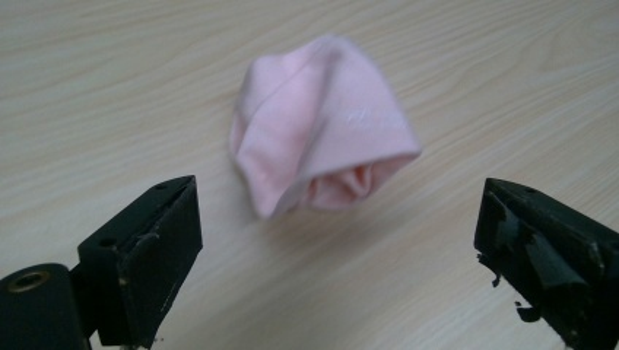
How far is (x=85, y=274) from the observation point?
0.199ft

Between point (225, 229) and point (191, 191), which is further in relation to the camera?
point (225, 229)

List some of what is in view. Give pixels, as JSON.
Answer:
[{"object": "pink cloth", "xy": [321, 124]}]

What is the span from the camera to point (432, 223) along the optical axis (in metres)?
0.18

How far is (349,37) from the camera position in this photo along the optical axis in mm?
241

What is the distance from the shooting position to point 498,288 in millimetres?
167

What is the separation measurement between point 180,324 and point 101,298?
9.5 centimetres

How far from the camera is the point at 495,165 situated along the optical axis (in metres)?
0.20

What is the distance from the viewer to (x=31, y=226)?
0.15 meters

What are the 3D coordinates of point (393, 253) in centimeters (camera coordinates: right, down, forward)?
(4.5, 4.2, 17.0)

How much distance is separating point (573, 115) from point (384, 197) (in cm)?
16.8

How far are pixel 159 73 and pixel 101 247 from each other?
0.571 ft

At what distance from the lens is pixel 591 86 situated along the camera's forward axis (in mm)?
249

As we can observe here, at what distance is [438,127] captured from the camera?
212 millimetres

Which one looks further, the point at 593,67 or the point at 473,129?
the point at 593,67

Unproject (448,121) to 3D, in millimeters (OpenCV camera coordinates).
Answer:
(95, -36, 215)

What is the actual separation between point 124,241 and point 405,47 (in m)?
0.24

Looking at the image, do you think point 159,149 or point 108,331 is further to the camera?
point 159,149
